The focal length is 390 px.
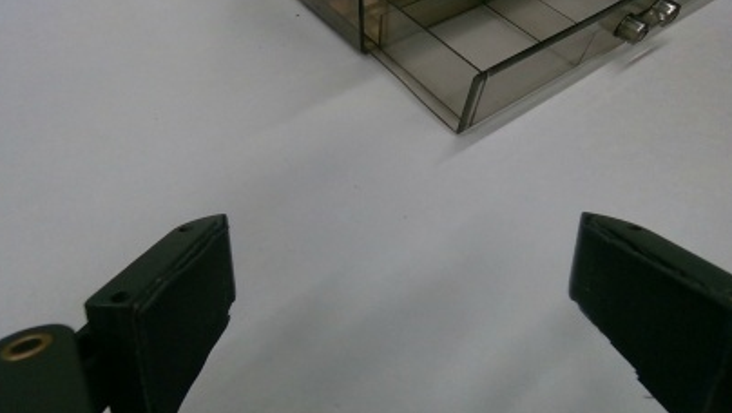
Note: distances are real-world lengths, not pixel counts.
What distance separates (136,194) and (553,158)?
0.555ft

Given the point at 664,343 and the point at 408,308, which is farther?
the point at 408,308

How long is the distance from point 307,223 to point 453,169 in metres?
0.063

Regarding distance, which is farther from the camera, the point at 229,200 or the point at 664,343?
the point at 229,200

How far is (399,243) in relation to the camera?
0.141 metres

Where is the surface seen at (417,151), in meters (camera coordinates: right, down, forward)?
(0.021, -0.023, 0.166)

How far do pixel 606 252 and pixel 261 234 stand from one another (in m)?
0.108

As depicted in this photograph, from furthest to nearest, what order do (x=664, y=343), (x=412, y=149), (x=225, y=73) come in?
(x=225, y=73)
(x=412, y=149)
(x=664, y=343)

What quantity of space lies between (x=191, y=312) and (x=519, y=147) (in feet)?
0.470

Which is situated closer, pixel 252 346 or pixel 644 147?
pixel 252 346

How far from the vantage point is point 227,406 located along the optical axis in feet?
0.366

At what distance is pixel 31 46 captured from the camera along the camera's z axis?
0.208 m

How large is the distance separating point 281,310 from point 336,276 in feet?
0.069

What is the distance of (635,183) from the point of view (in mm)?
157

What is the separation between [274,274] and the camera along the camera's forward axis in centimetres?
13.5

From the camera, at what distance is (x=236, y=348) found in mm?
121

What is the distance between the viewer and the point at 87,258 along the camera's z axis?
0.138 metres

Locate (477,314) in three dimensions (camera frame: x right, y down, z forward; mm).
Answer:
(36, 35, 127)

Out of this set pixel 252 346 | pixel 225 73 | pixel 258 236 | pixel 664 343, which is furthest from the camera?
pixel 225 73

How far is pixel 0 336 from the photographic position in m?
0.122

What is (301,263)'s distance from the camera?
137mm

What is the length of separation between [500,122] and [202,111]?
0.135 m

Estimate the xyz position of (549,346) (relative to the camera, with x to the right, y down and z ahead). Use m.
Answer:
(0.057, 0.043, 0.121)
